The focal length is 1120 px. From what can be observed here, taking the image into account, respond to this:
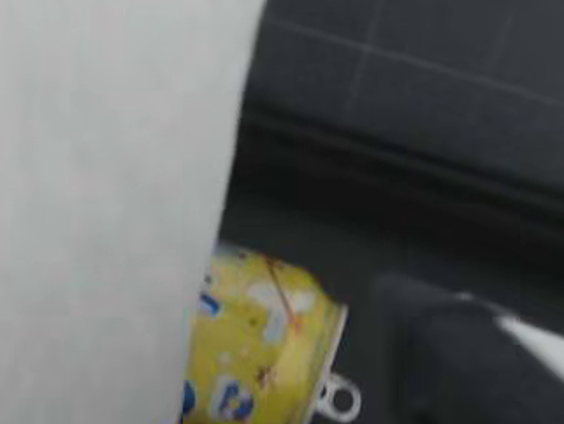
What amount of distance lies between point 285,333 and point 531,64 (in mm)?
234

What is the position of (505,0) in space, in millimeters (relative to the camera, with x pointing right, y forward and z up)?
(95, 501, 90)

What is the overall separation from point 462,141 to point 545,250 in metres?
0.065

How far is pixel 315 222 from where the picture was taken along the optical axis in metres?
0.482

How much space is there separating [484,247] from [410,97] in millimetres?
79

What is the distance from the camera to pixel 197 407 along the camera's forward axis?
335 millimetres

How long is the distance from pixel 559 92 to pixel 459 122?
1.77 inches

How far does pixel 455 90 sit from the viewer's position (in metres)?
0.523

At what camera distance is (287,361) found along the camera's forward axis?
330 mm

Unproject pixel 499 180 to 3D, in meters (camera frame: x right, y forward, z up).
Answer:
(0.098, 0.519, 0.014)

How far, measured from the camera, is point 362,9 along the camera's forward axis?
1.677 feet

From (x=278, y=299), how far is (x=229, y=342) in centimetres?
2.0

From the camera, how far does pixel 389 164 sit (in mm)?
507

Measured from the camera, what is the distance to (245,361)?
1.084ft

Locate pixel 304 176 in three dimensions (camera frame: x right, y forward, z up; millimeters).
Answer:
(10, 505, 16)

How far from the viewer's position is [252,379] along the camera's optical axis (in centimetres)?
33.0

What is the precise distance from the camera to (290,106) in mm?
526
